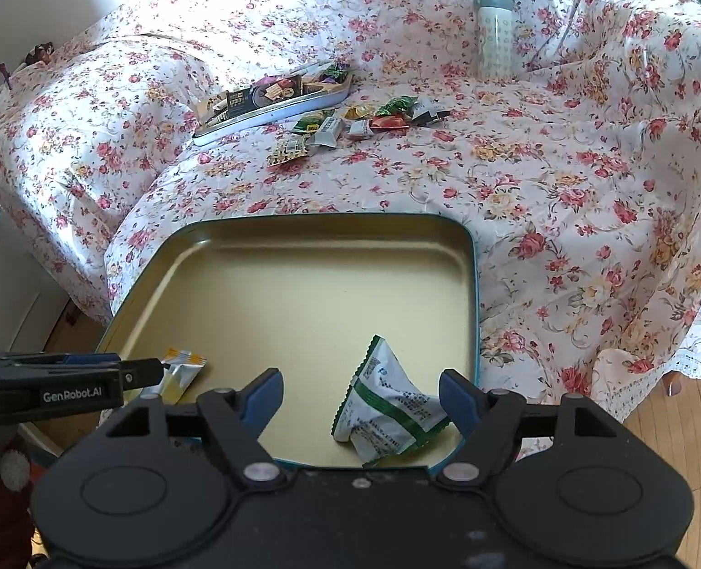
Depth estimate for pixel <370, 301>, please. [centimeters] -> approximately 25.9 cm
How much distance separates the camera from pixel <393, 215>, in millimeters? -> approximately 279 mm
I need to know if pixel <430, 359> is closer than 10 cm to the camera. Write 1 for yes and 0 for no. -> 0
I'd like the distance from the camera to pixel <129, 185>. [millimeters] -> approximately 494 mm
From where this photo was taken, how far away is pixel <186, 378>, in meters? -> approximately 0.235 m
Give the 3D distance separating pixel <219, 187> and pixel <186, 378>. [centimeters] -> approximately 26.9 cm
